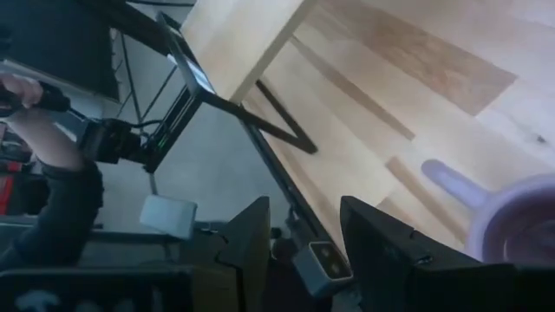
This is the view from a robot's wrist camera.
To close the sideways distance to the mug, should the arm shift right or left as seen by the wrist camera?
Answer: Right.
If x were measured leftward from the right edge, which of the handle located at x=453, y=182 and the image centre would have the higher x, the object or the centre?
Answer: The centre.
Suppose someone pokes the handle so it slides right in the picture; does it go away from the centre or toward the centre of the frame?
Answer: Away from the centre.
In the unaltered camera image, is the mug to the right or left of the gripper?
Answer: Right.
